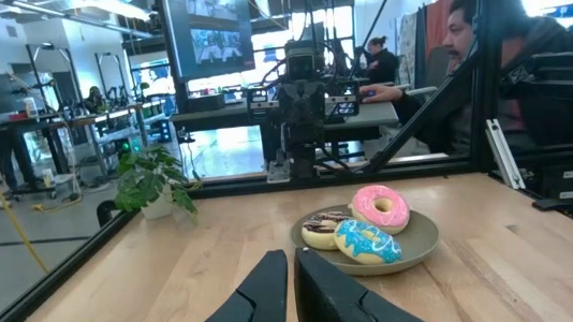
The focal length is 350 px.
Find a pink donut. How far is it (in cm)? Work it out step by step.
Pixel: (381, 208)
Opposite edges: (356, 195), (408, 219)
Size in the image = √((408 - 356)² + (219 - 195)²) = 57 px
Real size ≈ 7.7 cm
Depth = focal length × real size / size in the image = 350 × 7.7 / 57 = 47.3 cm
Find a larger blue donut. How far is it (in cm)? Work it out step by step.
Pixel: (360, 235)
Opposite edges: (337, 227), (396, 261)
Size in the image = √((396 - 337)² + (261 - 227)²) = 68 px
Real size ≈ 7.8 cm
Depth = focal length × real size / size in the image = 350 × 7.8 / 68 = 40.1 cm
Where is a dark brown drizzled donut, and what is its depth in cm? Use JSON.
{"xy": [313, 225], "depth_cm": 48.7}
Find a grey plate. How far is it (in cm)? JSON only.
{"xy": [419, 237], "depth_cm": 44.8}
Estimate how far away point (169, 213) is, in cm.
65.3
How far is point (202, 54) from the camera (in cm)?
117.1
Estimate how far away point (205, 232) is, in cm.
57.6
